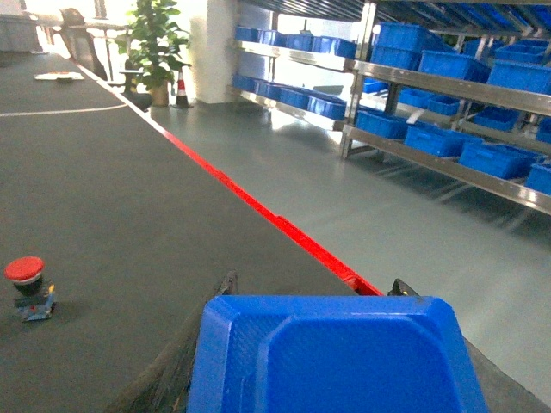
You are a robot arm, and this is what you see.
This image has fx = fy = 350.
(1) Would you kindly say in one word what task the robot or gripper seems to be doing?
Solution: Grasping
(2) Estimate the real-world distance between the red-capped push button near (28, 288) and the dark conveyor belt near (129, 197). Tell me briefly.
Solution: roughly 36.8 cm
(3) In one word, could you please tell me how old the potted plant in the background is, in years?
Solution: Unknown
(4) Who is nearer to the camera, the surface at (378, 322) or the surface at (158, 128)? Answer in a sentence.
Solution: The surface at (378, 322) is the nearer one.
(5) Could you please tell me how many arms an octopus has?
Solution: An octopus has eight arms.
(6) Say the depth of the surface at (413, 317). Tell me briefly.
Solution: 6.3 cm, roughly.
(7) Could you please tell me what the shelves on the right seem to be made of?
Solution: The shelves seem to be made of metal.
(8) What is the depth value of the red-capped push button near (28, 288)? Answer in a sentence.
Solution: The depth is 41.5 cm.
